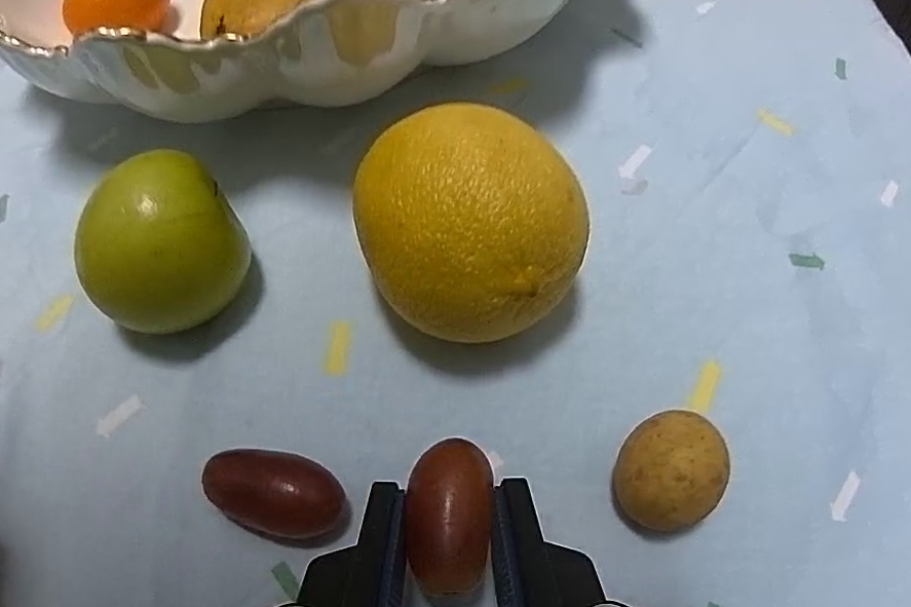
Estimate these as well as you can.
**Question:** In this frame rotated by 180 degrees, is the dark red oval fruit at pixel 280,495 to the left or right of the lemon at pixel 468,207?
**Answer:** right

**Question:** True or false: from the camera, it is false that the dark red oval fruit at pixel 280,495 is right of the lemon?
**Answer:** true

